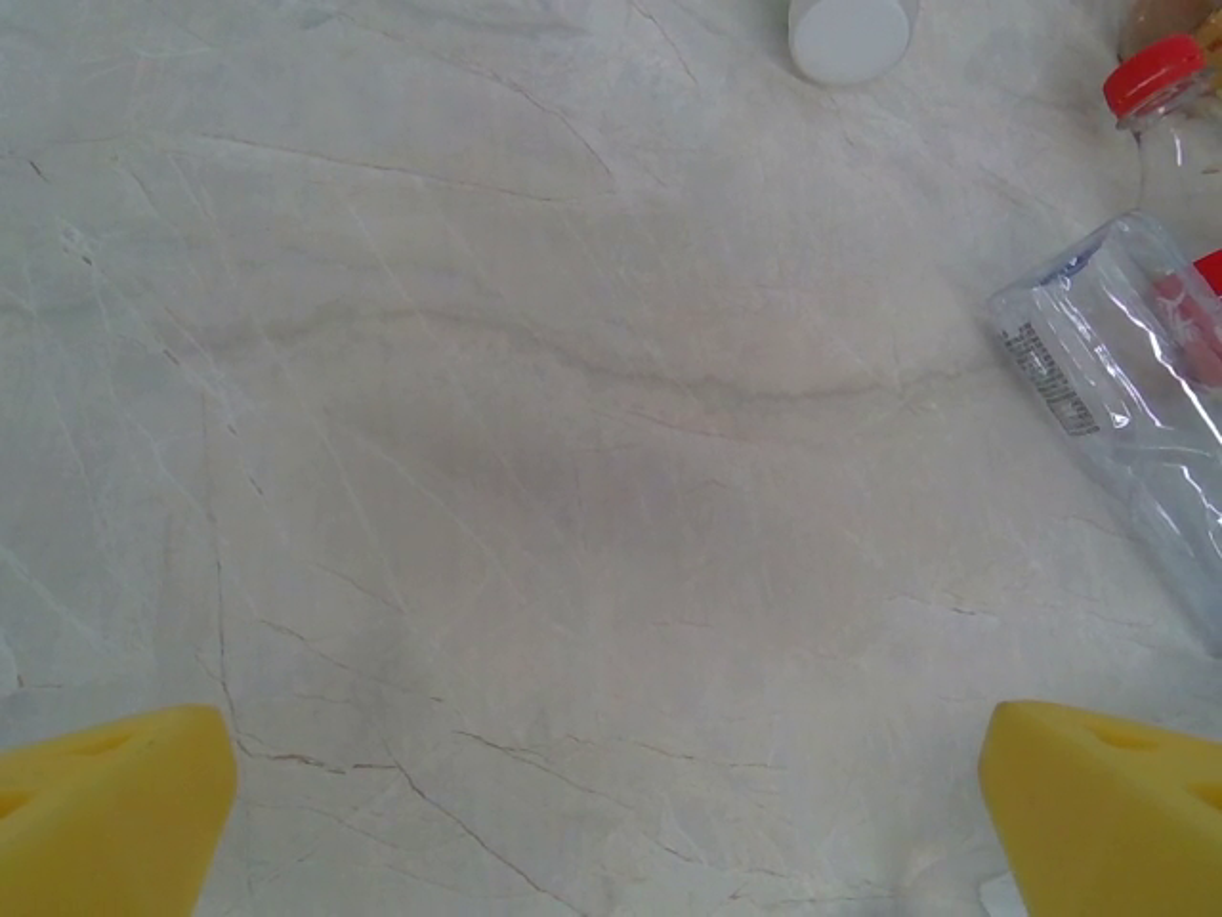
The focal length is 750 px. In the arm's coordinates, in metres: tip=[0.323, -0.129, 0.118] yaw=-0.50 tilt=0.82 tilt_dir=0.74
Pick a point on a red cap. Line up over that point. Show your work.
Red cap: pixel (1173, 58)
Going straight down, the gripper lands at: (469, 725)
Gap right in the picture ≈ 0.236 m
Gap up in the picture ≈ 0.227 m
Picture right, in the arm's axes = (cos(yaw), sin(yaw)) = (cos(-0.50), sin(-0.50)) = (0.878, -0.479)
Picture up, in the arm's axes = (-sin(yaw), cos(yaw)) = (0.479, 0.878)
Move = gap right · picture right + gap up · picture up = 0.236 · (0.878, -0.479) + 0.227 · (0.479, 0.878) = (0.316, 0.086) m
Target = tip + move = (0.323, -0.129) + (0.316, 0.086) = (0.639, -0.043) m
Length of the move = √(0.316² + 0.086²) = 0.327 m
Already lined up (within 0.02 m)? 0.327 ≥ 0.02, so no
